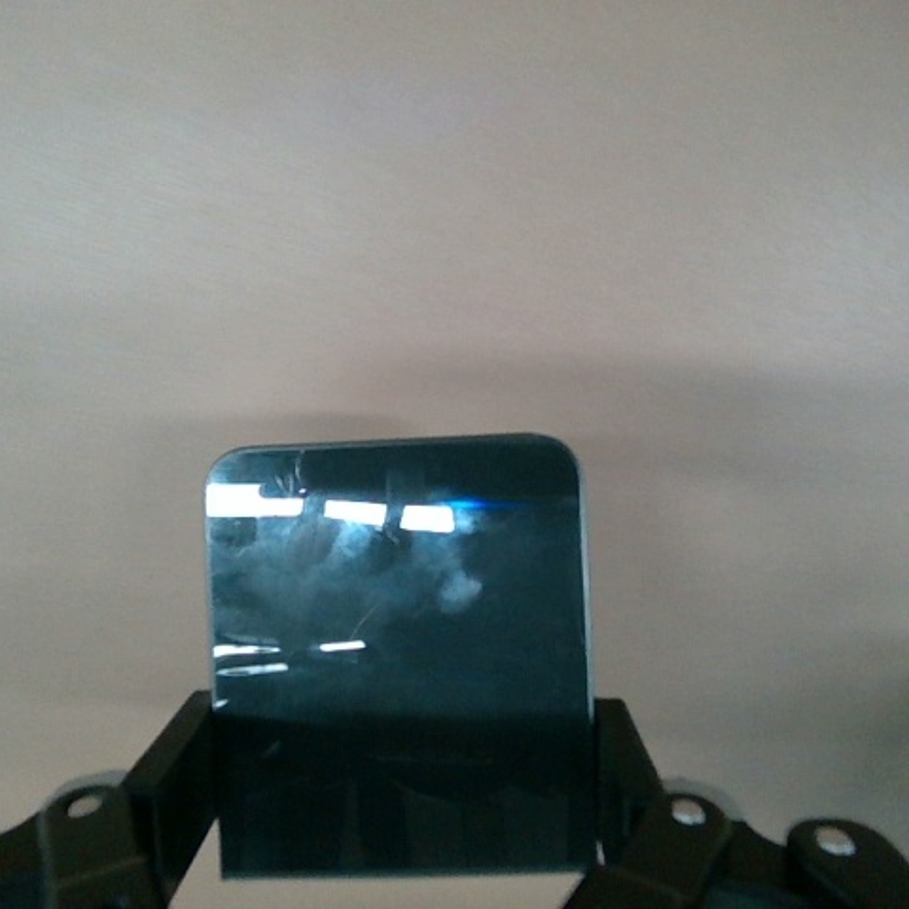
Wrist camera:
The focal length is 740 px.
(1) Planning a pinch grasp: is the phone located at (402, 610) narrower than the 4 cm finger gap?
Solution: no
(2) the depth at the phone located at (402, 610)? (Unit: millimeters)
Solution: about 148 mm
